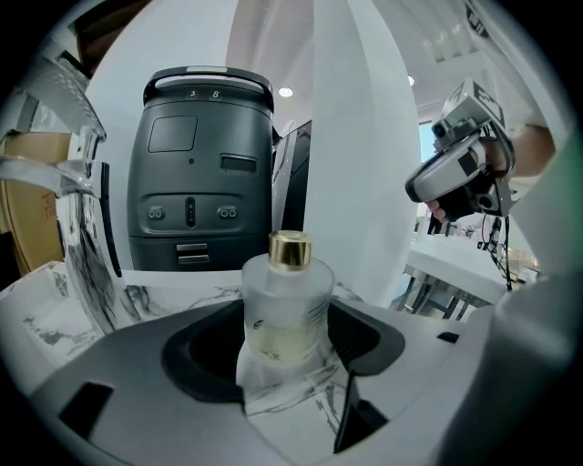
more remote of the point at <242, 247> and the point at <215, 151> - the point at <242, 247>
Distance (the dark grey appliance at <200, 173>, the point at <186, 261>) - 11 in
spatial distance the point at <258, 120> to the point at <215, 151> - 7 in
